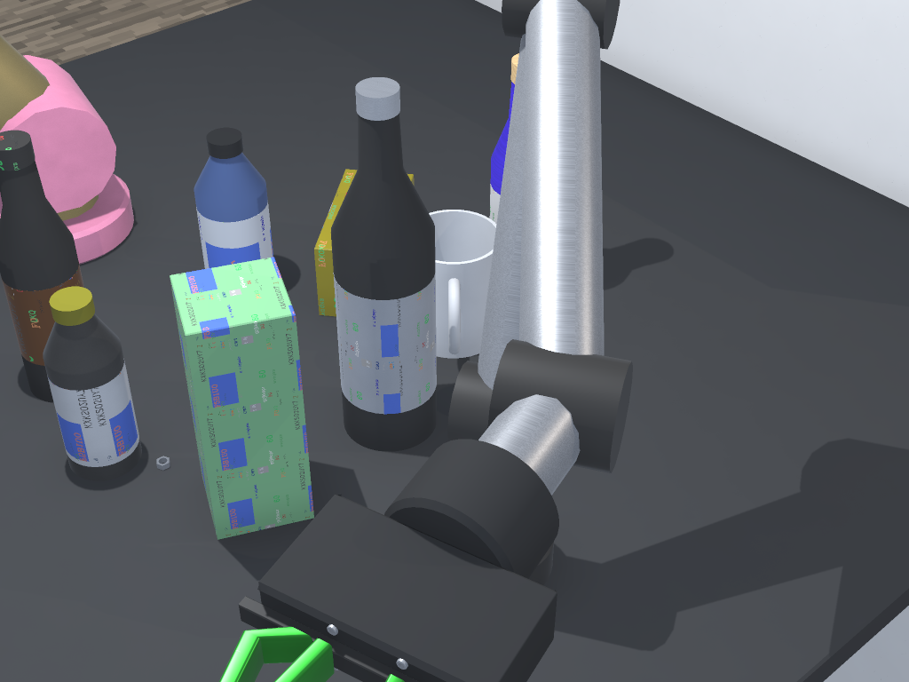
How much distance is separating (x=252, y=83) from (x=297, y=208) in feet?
0.897

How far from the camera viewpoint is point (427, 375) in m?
1.032

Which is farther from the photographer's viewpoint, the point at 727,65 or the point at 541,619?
the point at 727,65

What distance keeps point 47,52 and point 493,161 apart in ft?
9.301

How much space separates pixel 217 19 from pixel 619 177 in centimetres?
59.9

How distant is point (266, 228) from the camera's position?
117.1cm

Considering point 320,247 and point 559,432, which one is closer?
point 559,432

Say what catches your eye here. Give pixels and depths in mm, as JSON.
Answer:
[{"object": "bottle", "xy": [232, 204], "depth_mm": 1131}]

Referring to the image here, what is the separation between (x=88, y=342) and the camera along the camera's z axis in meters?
0.965

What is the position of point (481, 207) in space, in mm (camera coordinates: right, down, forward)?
(27, -134, 1338)

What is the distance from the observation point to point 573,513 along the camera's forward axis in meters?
1.007

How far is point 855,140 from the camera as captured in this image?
1356mm

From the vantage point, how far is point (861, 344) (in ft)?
3.828

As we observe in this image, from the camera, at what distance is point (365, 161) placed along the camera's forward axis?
3.032 ft

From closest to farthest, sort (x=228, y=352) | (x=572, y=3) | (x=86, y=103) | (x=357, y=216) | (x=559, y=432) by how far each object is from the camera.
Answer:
1. (x=559, y=432)
2. (x=572, y=3)
3. (x=228, y=352)
4. (x=357, y=216)
5. (x=86, y=103)

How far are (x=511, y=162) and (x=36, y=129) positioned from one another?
0.537 metres

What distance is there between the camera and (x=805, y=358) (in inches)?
45.37

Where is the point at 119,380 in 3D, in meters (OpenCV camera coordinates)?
(-0.249, 0.029, 0.994)
